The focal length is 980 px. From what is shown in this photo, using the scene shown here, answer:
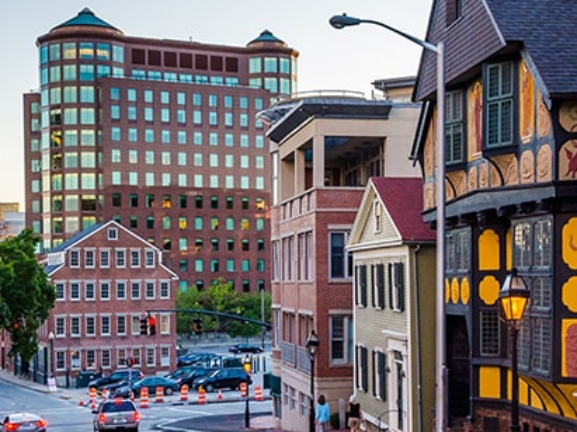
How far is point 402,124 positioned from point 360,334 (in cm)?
968

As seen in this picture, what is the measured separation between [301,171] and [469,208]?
79.8 feet

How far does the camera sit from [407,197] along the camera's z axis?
35.0 meters

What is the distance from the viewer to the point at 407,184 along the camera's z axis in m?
35.9

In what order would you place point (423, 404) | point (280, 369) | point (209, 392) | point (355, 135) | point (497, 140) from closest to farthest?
point (497, 140), point (423, 404), point (355, 135), point (280, 369), point (209, 392)

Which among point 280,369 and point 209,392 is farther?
point 209,392

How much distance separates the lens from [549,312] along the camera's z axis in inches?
886

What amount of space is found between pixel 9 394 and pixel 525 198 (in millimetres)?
62899

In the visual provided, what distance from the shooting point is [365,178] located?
4660 centimetres

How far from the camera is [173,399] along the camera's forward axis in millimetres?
70616

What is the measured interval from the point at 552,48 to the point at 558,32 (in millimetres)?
705

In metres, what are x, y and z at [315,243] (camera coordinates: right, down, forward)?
(1.15, 1.19, 43.34)

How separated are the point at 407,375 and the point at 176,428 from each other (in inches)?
766

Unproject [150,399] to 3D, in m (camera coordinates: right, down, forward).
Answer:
(-9.83, 13.02, 70.17)

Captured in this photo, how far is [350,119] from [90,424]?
23.6m

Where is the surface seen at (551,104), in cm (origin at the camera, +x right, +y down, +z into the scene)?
(576, -246, 2175)

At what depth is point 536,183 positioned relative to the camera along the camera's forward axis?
22719mm

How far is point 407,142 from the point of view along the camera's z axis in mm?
43222

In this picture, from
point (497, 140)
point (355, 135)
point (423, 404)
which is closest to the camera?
point (497, 140)

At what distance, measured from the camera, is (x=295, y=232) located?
47513mm

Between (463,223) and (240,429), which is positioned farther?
(240,429)

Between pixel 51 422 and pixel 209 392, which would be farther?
pixel 209 392

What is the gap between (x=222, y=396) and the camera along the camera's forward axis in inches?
2828
